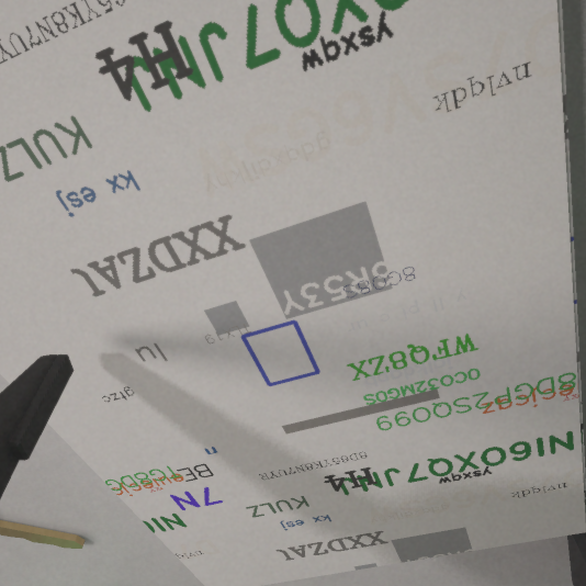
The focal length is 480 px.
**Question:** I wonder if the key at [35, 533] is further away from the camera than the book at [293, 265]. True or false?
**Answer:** true

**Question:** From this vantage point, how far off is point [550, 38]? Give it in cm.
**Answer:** 6.9 cm.

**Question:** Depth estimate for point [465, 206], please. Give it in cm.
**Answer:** 8.3 cm.

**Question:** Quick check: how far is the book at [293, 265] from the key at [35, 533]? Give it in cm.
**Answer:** 14.4 cm or so.

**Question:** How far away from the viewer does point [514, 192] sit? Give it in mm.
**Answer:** That's 82 mm.

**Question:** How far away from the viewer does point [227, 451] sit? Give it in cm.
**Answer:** 12.1 cm.

